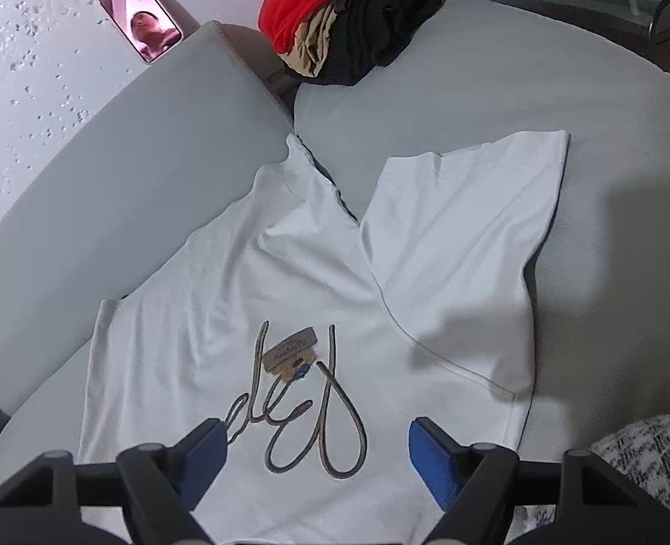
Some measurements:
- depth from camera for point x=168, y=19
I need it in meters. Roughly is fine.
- 0.59 m.
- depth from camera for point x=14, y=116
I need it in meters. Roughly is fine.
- 0.60 m.
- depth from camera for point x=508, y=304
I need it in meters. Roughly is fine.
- 0.23 m.
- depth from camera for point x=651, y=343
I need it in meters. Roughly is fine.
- 0.16 m.
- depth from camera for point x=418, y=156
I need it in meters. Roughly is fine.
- 0.34 m.
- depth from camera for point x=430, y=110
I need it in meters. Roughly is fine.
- 0.36 m.
